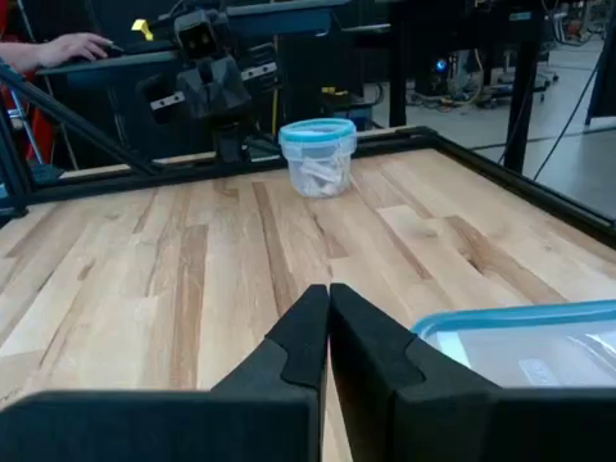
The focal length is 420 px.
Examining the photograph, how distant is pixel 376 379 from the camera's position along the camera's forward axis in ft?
0.217

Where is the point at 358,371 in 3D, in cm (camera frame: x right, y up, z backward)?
(0.9, -2.6, -7.7)

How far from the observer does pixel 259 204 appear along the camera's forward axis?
592 mm

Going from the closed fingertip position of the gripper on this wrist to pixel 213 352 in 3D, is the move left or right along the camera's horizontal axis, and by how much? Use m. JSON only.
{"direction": "left", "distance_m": 0.081}

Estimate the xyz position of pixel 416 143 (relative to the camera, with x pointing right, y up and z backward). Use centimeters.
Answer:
(19.6, 15.9, -76.3)

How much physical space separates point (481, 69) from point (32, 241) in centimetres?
377.4

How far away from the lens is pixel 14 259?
0.505 m

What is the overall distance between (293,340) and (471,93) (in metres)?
4.076

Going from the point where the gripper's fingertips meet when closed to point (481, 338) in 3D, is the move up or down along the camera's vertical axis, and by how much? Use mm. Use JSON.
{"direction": "down", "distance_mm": 58}

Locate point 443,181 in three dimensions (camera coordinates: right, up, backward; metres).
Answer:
(0.195, 0.071, -0.610)

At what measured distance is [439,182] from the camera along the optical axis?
60.6cm

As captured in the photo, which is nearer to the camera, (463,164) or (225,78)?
(225,78)

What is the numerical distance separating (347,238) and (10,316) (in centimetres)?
35.4

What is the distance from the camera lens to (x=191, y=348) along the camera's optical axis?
0.333m

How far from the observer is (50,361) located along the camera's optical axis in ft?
1.088

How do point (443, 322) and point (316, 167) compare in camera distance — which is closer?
point (443, 322)

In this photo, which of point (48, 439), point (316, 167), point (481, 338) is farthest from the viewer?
point (316, 167)

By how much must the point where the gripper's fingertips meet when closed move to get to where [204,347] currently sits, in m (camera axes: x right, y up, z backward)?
(-0.090, -0.075, -0.224)

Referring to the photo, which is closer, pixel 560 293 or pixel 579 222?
pixel 560 293

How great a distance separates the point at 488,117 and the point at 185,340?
3.607 metres

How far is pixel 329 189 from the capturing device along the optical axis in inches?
23.31

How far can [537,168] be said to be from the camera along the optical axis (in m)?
2.620

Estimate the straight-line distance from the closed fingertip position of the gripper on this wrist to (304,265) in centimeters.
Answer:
32.5

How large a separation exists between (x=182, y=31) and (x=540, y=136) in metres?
3.067

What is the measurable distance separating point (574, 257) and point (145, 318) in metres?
0.406

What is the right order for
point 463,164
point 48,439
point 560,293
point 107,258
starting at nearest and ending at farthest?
point 48,439 → point 560,293 → point 107,258 → point 463,164

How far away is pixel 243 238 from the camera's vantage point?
1.643 feet
